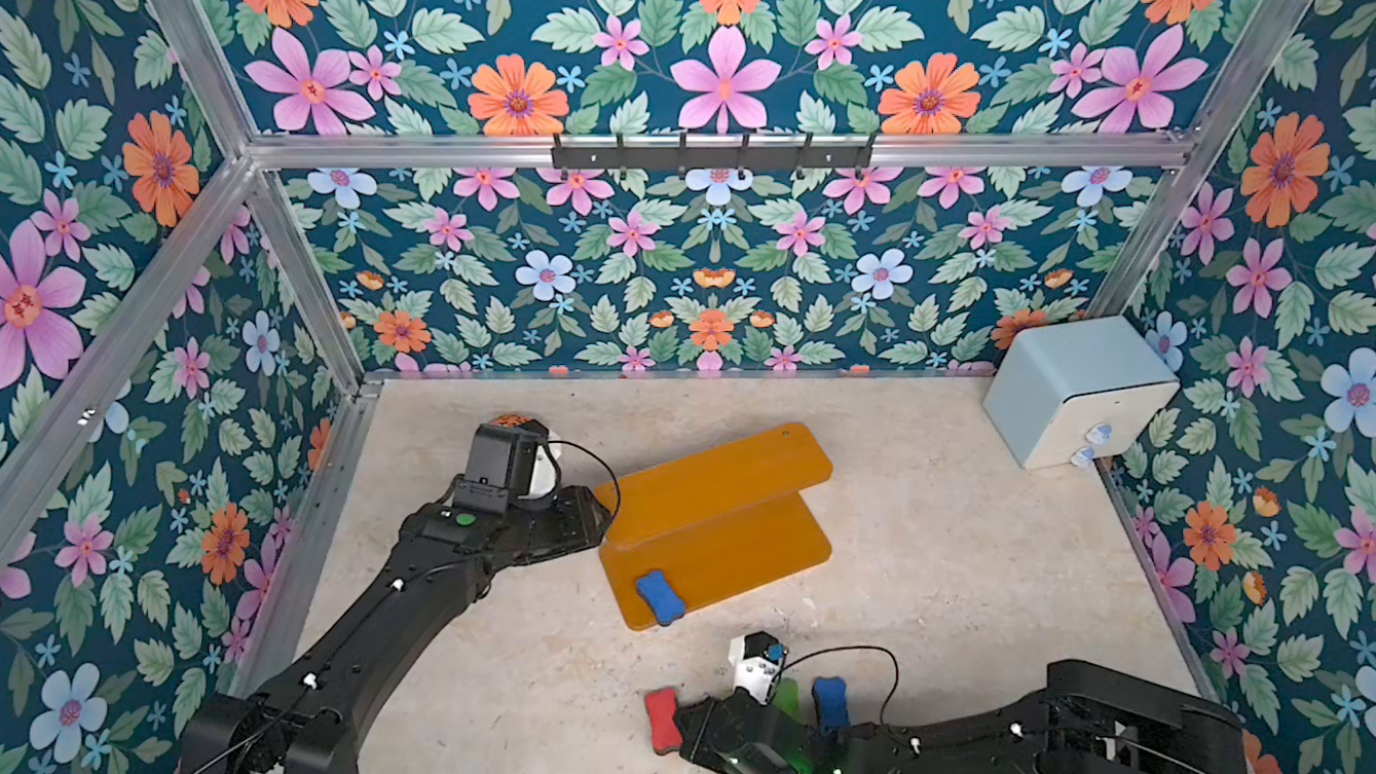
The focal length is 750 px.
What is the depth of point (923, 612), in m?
0.972
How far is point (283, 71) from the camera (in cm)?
89.1
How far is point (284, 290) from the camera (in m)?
1.087
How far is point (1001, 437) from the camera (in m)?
1.148
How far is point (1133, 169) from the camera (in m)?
0.986
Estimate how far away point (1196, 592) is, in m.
0.985
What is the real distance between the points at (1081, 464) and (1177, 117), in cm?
46.6
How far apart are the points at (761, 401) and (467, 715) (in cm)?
63.1
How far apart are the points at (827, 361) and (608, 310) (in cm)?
37.2
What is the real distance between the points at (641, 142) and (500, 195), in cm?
21.0
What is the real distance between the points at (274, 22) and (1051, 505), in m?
1.160
